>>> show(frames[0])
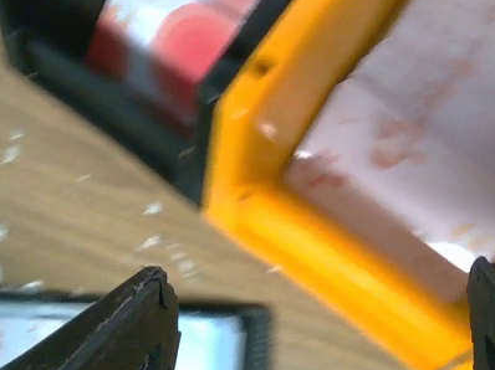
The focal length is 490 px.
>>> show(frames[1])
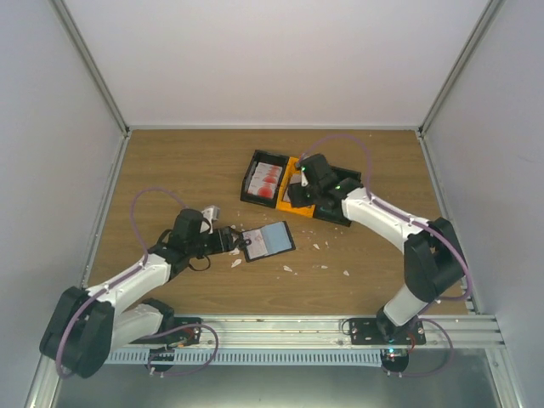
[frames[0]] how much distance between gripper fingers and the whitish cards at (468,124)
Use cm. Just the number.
12.1
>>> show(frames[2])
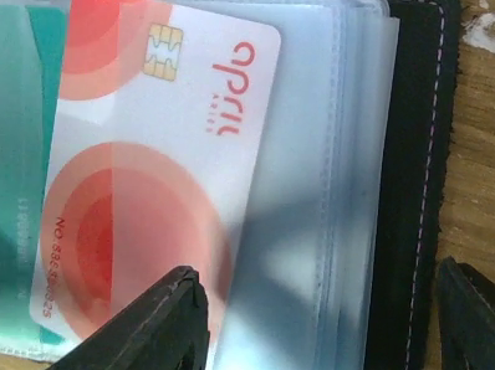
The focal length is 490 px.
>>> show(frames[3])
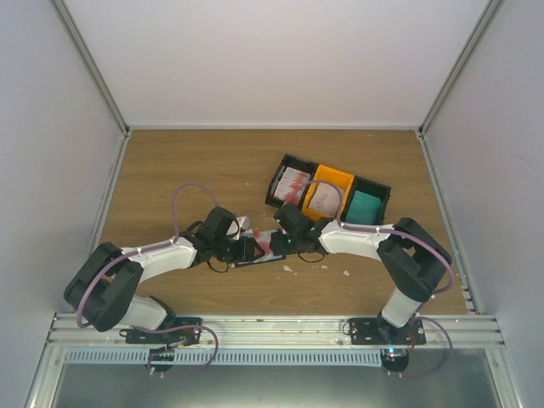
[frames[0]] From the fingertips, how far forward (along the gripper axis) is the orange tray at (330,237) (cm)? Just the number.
6.7
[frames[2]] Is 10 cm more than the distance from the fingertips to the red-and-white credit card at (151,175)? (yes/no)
Yes
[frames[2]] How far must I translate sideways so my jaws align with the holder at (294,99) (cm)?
0.5 left
